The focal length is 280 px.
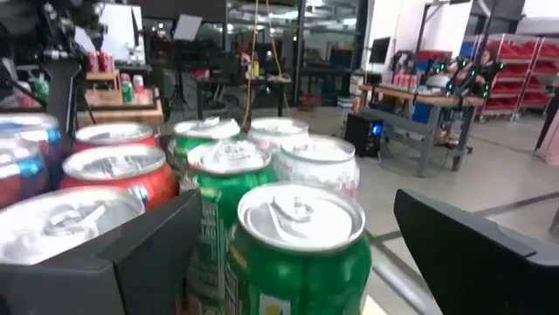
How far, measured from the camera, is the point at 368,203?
240.0 cm

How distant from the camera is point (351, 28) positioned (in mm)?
4949

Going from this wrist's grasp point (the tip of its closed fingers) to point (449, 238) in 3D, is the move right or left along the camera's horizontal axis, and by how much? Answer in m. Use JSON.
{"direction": "right", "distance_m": 0.037}

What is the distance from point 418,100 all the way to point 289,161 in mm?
3010

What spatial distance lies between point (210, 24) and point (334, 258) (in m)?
4.55

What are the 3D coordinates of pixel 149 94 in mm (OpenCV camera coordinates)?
(-835, -393, 1844)

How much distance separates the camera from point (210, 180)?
0.524 ft

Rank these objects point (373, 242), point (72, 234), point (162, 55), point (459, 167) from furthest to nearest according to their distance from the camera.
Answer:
point (162, 55)
point (459, 167)
point (373, 242)
point (72, 234)

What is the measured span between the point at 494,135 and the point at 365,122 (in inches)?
121.41

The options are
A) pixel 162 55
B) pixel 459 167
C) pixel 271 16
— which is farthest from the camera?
pixel 271 16

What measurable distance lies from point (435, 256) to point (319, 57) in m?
5.25

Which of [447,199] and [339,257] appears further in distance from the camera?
[447,199]

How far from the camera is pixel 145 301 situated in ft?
0.23

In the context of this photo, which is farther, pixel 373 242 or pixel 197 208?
pixel 373 242

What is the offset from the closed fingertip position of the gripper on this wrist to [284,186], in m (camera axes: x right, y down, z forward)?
(-0.007, -0.002, 0.038)

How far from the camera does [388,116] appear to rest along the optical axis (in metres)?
3.39

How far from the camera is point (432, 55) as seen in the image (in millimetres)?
3610

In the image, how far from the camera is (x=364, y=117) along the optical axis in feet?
11.16

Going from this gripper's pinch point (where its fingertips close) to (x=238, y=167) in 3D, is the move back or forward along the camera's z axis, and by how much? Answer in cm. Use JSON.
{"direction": "forward", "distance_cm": 5.5}

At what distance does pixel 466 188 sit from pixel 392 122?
41.12 inches

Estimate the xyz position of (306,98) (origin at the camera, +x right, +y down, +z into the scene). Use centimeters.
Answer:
(53.4, -105.2, 535.2)

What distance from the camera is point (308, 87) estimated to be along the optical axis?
5338mm

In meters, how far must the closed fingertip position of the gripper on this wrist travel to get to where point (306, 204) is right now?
0.02

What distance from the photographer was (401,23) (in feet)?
12.31

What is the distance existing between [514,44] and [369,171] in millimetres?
4660

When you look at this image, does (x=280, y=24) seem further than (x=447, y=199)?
Yes

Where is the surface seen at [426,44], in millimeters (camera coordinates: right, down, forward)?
(1931, -1425, 3645)
